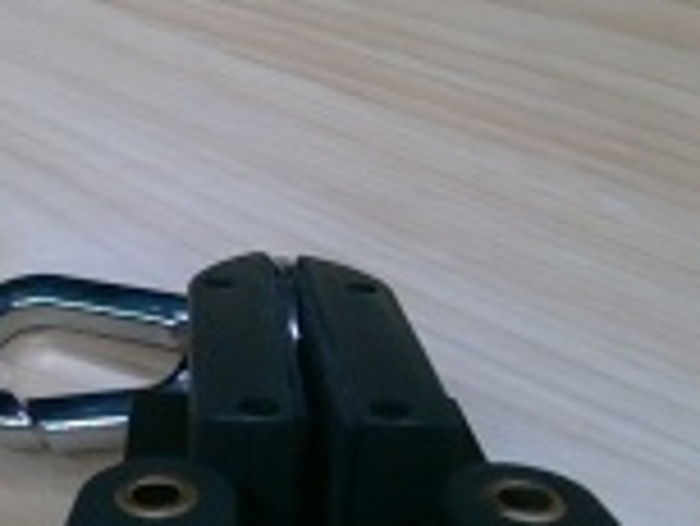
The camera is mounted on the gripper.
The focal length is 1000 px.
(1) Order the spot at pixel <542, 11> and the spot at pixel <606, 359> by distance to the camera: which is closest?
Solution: Looks like the spot at pixel <606, 359>.
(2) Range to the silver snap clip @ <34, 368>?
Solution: Somewhere near 4.9 inches.
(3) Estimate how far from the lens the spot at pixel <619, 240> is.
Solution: It's roughly 5.6 inches from the lens.
